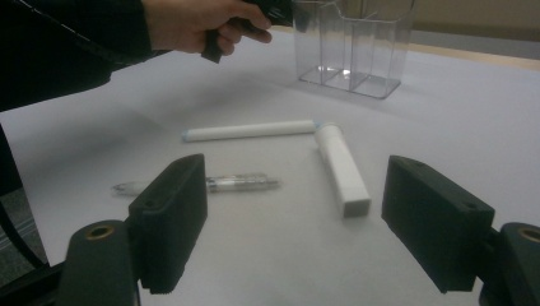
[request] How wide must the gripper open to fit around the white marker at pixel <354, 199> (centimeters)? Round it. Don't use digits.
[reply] Two centimetres
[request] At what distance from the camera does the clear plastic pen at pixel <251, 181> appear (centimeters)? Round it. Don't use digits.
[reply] Twenty-four centimetres
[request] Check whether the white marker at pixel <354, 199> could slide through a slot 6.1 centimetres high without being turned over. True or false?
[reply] True
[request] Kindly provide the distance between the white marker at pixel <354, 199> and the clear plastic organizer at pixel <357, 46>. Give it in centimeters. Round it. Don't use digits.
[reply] Nineteen centimetres
